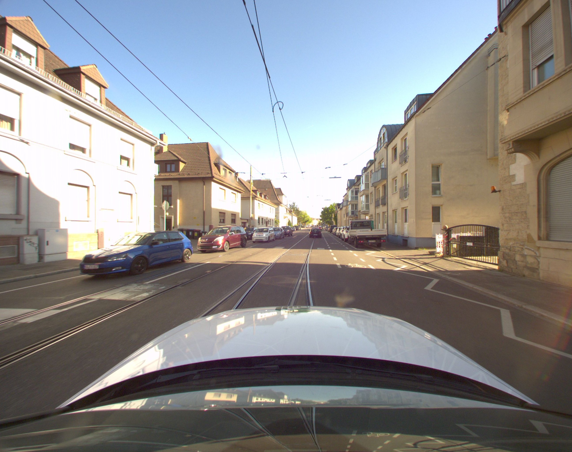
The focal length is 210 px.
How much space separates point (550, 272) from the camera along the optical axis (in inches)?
232

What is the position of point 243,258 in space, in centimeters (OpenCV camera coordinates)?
(-221, 158, 1023)

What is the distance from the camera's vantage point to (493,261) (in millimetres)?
8081

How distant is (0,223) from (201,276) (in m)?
8.53

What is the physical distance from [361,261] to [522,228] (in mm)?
5228

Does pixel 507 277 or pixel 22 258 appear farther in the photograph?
pixel 22 258

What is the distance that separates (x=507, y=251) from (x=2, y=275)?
16731 mm

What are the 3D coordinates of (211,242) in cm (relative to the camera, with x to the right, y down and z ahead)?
(-474, 105, 1285)

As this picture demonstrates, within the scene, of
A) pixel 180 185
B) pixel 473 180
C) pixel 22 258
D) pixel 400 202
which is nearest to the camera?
pixel 22 258

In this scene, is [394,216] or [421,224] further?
[394,216]

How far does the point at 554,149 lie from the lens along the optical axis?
5.80 metres

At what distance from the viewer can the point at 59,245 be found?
31.1 ft

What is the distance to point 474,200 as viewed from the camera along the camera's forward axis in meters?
14.0

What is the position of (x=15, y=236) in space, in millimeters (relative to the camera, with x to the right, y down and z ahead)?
(-10704, 470, 8331)

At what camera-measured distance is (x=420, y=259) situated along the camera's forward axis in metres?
10.5

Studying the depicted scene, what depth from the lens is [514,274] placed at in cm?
699

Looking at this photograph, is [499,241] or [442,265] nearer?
[499,241]

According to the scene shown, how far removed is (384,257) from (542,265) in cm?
590

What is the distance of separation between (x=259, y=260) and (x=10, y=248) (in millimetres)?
9547

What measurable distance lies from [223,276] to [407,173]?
15524mm

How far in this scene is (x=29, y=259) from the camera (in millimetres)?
8555

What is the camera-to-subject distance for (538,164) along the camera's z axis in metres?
6.23

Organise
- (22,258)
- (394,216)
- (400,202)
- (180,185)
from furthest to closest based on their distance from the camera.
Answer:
(180,185), (394,216), (400,202), (22,258)
